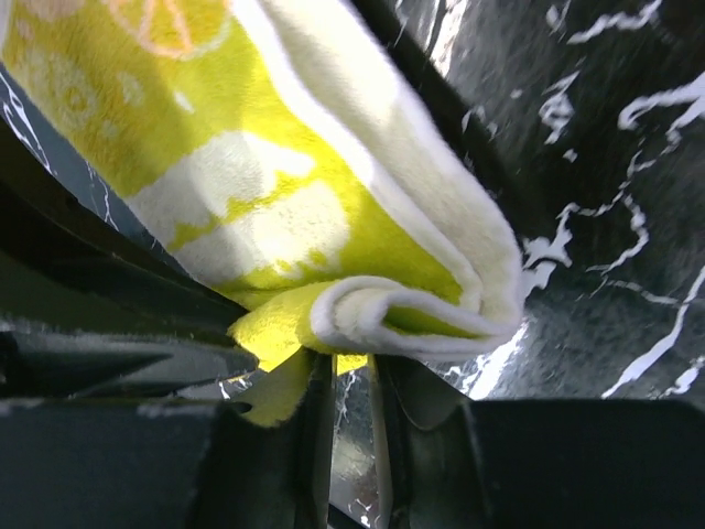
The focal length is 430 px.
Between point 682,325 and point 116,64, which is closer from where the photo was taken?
point 682,325

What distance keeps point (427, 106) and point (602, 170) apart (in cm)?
4.2

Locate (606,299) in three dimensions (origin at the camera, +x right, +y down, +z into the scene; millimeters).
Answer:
(62, 7, 107)

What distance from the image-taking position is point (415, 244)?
113mm

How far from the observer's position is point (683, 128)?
0.080 m

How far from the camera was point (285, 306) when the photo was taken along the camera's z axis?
5.09 inches

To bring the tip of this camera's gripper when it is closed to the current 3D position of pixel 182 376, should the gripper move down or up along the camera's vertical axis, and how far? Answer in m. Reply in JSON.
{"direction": "down", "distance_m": 0.020}

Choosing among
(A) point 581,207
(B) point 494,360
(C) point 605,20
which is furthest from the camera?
(B) point 494,360

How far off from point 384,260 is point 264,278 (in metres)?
0.053

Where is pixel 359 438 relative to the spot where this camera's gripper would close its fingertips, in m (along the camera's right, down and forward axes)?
(0.003, 0.066, 0.068)

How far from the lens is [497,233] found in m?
0.108

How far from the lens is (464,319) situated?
4.34 inches

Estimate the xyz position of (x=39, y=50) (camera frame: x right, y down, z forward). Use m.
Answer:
(-0.109, -0.075, 0.147)

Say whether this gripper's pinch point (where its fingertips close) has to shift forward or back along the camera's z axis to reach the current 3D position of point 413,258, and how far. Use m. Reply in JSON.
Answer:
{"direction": "back", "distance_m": 0.033}

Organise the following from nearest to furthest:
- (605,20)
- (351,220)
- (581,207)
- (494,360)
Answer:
(605,20) → (581,207) → (351,220) → (494,360)

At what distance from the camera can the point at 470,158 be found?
0.106 m

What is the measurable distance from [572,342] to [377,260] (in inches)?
2.31

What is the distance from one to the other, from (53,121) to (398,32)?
14.2cm

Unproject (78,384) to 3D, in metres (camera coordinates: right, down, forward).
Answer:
(-0.092, 0.038, 0.141)

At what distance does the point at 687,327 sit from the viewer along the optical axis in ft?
0.328

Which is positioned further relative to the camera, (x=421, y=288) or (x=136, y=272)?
(x=136, y=272)

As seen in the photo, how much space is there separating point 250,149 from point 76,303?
0.065 metres

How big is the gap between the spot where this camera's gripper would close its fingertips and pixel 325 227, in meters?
0.041

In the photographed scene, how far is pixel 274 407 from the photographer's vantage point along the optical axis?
7.4cm

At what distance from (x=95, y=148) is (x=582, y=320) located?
0.579 ft

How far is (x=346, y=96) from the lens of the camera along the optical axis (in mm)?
103

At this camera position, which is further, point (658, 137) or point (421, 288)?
point (421, 288)
